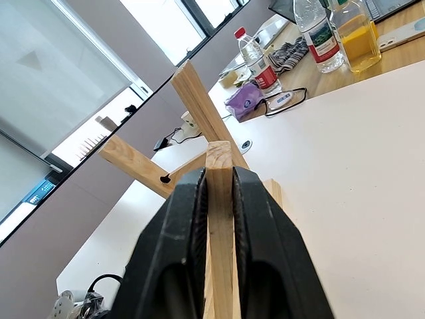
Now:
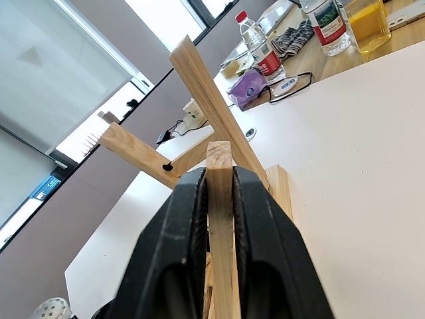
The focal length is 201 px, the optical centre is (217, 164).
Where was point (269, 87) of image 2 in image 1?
[265, 100]
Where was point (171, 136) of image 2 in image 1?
[169, 143]
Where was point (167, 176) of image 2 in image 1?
[164, 188]
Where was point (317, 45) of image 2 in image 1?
[312, 62]
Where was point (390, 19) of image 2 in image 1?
[381, 41]
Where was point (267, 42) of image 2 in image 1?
[264, 57]
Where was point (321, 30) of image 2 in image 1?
[316, 48]
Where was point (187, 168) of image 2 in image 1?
hidden
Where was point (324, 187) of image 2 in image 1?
[315, 201]
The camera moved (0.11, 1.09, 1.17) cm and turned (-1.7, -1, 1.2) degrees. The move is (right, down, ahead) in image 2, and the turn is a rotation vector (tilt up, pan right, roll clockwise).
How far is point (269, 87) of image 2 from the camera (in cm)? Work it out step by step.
Same point in image 1: (265, 100)
Lens distortion: small
With the camera's turn undone = (265, 100) rotated by (1.7, 1, -1.2) degrees = (268, 92)
Parallax in y = 92 - 87 = 5 px, too small to triangulate
Depth by eye ≈ 62.0 cm
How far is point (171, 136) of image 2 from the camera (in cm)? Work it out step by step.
Same point in image 1: (169, 143)
Lens distortion: small
With the camera's turn undone = (169, 143) rotated by (1.7, 1, -1.2) degrees = (172, 138)
Parallax in y = 138 - 136 = 2 px, too small to triangulate
Depth by eye ≈ 112.6 cm
